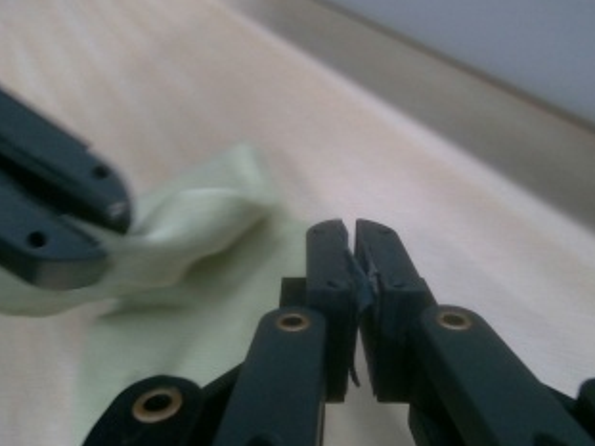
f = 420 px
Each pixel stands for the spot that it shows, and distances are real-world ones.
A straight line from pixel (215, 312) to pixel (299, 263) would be 3.0 cm long.
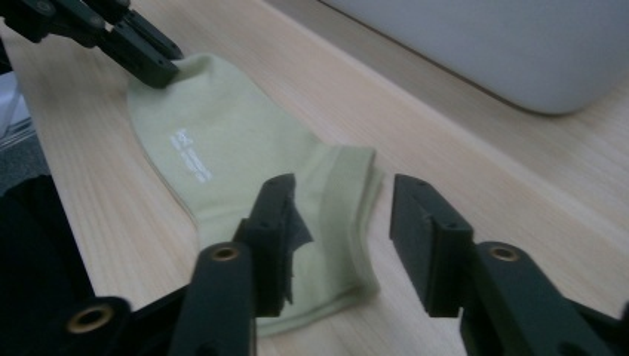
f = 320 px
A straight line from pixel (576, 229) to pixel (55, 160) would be 28.4 cm long.
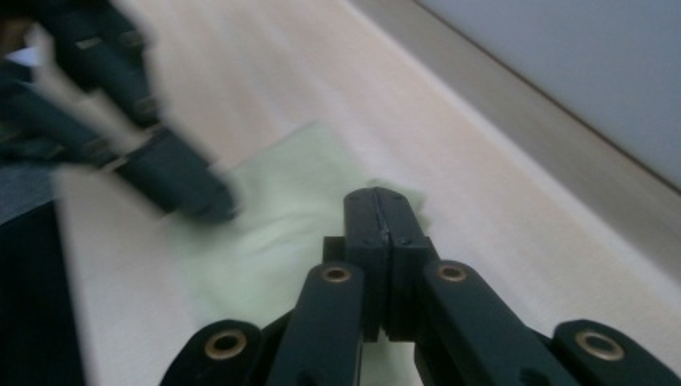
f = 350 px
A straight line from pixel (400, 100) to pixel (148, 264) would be 14.3 cm long.
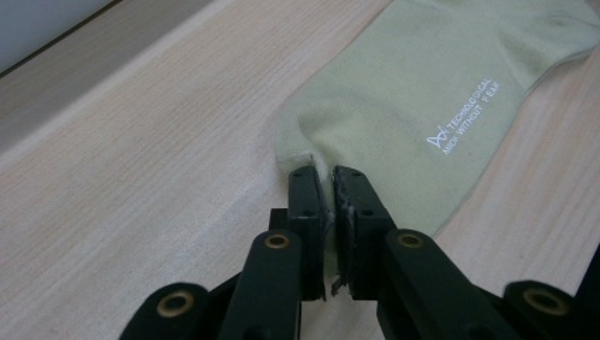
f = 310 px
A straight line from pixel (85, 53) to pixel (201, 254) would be 11.1 cm long.
